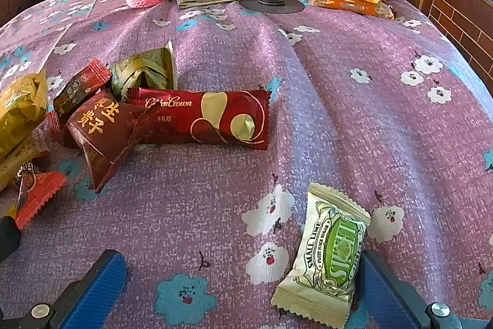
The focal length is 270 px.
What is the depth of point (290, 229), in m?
0.111
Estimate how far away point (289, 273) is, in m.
0.099
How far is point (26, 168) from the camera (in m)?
0.120
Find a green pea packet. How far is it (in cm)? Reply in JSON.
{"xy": [318, 288], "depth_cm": 9.4}
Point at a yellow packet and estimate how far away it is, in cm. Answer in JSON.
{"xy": [18, 110], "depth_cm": 12.0}
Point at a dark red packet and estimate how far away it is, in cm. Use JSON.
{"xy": [190, 116], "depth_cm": 14.5}
